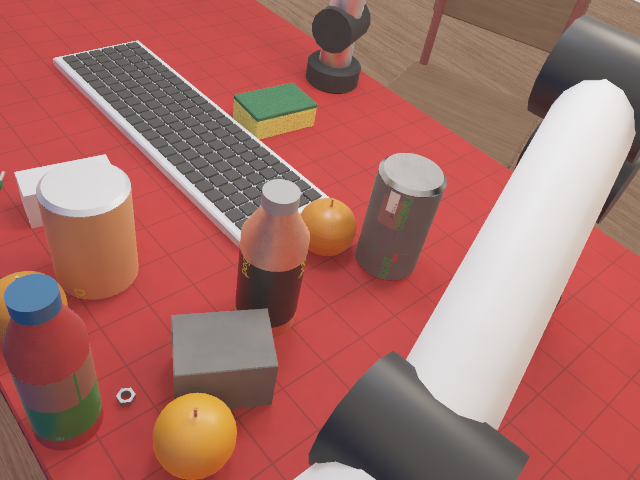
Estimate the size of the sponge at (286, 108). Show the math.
Real span ≈ 10.8 cm
Edge pixels: (235, 119), (315, 102)
Span in pixels = √((315 - 235)² + (119 - 102)²) = 82 px
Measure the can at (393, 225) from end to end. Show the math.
Real span ≈ 13.1 cm
Edge pixels: (374, 275), (420, 156)
Span in pixels = √((420 - 374)² + (275 - 156)²) = 128 px
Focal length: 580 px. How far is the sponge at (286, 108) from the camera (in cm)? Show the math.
Distance from the camera = focal length × real span / span in pixels = 580 × 10.8 / 82 = 76.4 cm
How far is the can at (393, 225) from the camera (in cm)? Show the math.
Distance from the camera = focal length × real span / span in pixels = 580 × 13.1 / 128 = 59.4 cm
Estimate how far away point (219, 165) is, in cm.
67.6
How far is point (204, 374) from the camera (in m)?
0.43
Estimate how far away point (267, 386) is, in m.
0.46
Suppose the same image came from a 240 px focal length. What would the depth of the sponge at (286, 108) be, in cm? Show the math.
Distance from the camera = focal length × real span / span in pixels = 240 × 10.8 / 82 = 31.6 cm
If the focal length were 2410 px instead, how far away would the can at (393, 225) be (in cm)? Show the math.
Distance from the camera = focal length × real span / span in pixels = 2410 × 13.1 / 128 = 246.6 cm
